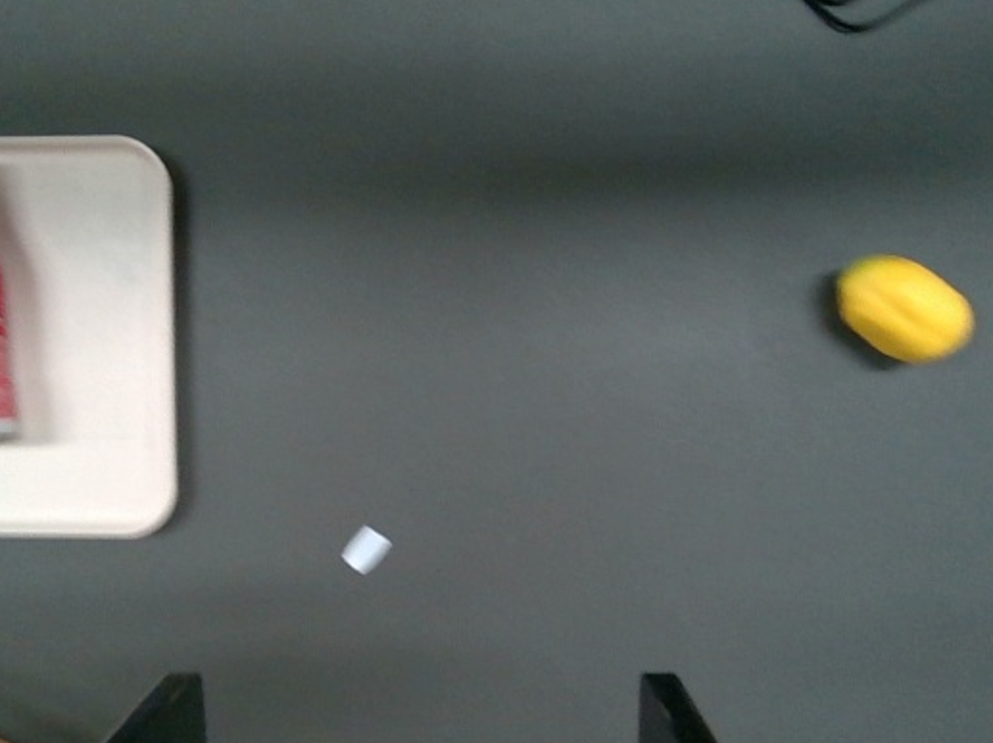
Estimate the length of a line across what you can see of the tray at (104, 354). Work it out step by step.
Real span ~ 26.9 cm
Edge pixels: (7, 139), (7, 534)
Span in pixels = 534 - 139 = 395 px
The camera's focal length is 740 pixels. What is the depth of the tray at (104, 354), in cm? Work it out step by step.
Depth = focal length * real span / span in pixels = 740 * 26.9 / 395 = 50.4 cm
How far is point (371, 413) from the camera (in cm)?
50.3
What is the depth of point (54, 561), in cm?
50.7
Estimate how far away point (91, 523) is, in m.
0.504
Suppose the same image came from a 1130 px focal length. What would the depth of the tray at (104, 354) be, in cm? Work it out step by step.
Depth = focal length * real span / span in pixels = 1130 * 26.9 / 395 = 77.0 cm
